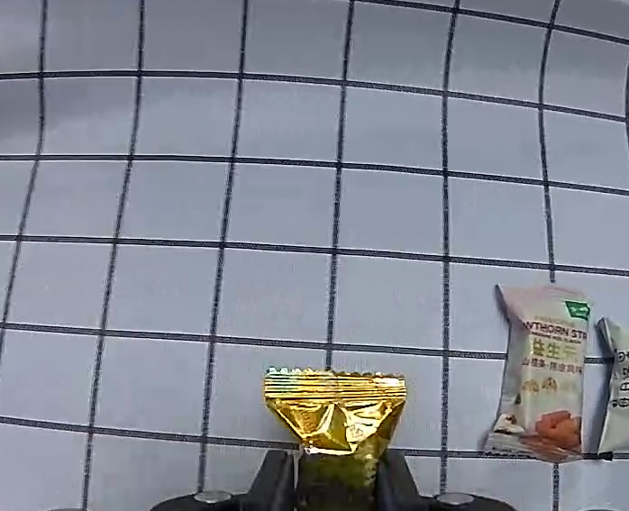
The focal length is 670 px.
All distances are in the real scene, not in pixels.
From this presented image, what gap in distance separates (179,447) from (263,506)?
0.402 ft

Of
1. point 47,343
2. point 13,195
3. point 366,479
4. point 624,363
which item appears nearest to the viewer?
point 366,479

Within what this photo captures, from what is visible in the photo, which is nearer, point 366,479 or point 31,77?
point 366,479

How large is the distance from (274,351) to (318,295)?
26 mm

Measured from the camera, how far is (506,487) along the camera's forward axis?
0.216 m

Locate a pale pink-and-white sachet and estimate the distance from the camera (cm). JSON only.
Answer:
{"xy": [540, 373], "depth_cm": 21.5}

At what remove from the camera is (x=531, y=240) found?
9.77 inches

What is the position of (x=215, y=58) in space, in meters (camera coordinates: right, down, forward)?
(-0.040, -0.079, 0.261)

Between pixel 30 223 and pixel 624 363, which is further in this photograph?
pixel 30 223

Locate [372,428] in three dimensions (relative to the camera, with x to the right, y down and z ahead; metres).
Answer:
(0.014, 0.040, 0.154)

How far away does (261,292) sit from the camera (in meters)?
0.241

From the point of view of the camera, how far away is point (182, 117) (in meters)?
0.264

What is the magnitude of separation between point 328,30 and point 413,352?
0.130 metres

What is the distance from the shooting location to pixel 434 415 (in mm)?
225

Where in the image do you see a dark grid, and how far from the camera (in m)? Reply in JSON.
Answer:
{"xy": [61, 173], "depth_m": 0.258}

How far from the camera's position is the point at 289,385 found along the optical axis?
158 mm

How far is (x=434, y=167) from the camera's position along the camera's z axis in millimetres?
259

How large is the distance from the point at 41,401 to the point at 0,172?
0.099 meters

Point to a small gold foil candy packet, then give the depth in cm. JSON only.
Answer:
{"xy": [332, 417], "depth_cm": 15.5}

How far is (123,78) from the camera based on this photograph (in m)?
0.261
